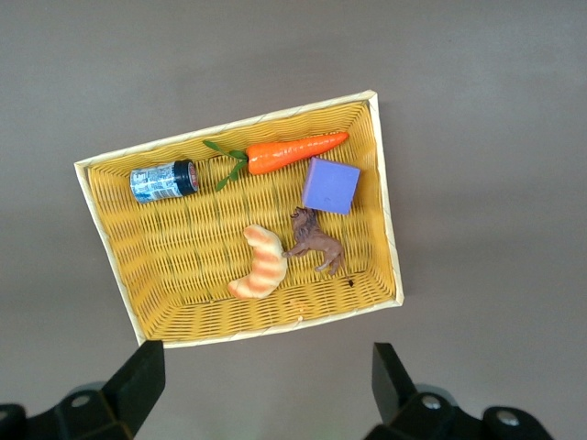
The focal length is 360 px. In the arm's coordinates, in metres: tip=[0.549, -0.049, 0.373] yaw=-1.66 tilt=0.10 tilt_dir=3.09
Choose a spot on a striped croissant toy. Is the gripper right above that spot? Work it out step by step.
Striped croissant toy: pixel (270, 266)
Spot straight below the gripper: (284, 207)
Gap right in the picture ≈ -0.022 m
Gap up in the picture ≈ -0.079 m
Picture right, in the arm's axes = (cos(yaw), sin(yaw)) = (cos(-1.66), sin(-1.66)) = (-0.089, -0.996)
Picture up, in the arm's axes = (-sin(yaw), cos(yaw)) = (0.996, -0.089)
Move = gap right × picture right + gap up × picture up = -0.022 × (-0.089, -0.996) + (-0.079) × (0.996, -0.089) = (-0.077, 0.029) m
Target = tip + move = (0.549, -0.049) + (-0.077, 0.029) = (0.472, -0.020) m
Distance to move = √((-0.077)² + 0.029²) = 0.082 m
Lined up (within 0.02 m)? 0.082 ≥ 0.02, so no
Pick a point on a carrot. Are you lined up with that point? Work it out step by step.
Carrot: pixel (270, 156)
Spot straight below the gripper: (284, 207)
Gap right in the picture ≈ -0.018 m
Gap up in the picture ≈ 0.077 m
Picture right, in the arm's axes = (cos(yaw), sin(yaw)) = (cos(-1.66), sin(-1.66)) = (-0.089, -0.996)
Picture up, in the arm's axes = (-sin(yaw), cos(yaw)) = (0.996, -0.089)
Move = gap right × picture right + gap up × picture up = -0.018 × (-0.089, -0.996) + 0.077 × (0.996, -0.089) = (0.078, 0.011) m
Target = tip + move = (0.549, -0.049) + (0.078, 0.011) = (0.627, -0.038) m
Distance to move = √(0.078² + 0.011²) = 0.079 m
Lined up (within 0.02 m)? 0.079 ≥ 0.02, so no
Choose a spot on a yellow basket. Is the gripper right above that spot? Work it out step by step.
Yellow basket: pixel (176, 251)
Spot straight below the gripper: (284, 207)
Gap right in the picture ≈ -0.167 m
Gap up in the picture ≈ -0.066 m
Picture right, in the arm's axes = (cos(yaw), sin(yaw)) = (cos(-1.66), sin(-1.66)) = (-0.089, -0.996)
Picture up, in the arm's axes = (-sin(yaw), cos(yaw)) = (0.996, -0.089)
Move = gap right × picture right + gap up × picture up = -0.167 × (-0.089, -0.996) + (-0.066) × (0.996, -0.089) = (-0.051, 0.172) m
Target = tip + move = (0.549, -0.049) + (-0.051, 0.172) = (0.498, 0.123) m
Distance to move = √((-0.051)² + 0.172²) = 0.179 m
Lined up (within 0.02 m)? 0.179 ≥ 0.02, so no
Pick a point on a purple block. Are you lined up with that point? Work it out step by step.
Purple block: pixel (331, 181)
Spot straight below the gripper: (284, 207)
Gap right in the picture ≈ 0.061 m
Gap up in the picture ≈ 0.046 m
Picture right, in the arm's axes = (cos(yaw), sin(yaw)) = (cos(-1.66), sin(-1.66)) = (-0.089, -0.996)
Picture up, in the arm's axes = (-sin(yaw), cos(yaw)) = (0.996, -0.089)
Move = gap right × picture right + gap up × picture up = 0.061 × (-0.089, -0.996) + 0.046 × (0.996, -0.089) = (0.040, -0.065) m
Target = tip + move = (0.549, -0.049) + (0.040, -0.065) = (0.589, -0.114) m
Distance to move = √(0.040² + (-0.065)²) = 0.076 m
Lined up (within 0.02 m)? 0.076 ≥ 0.02, so no
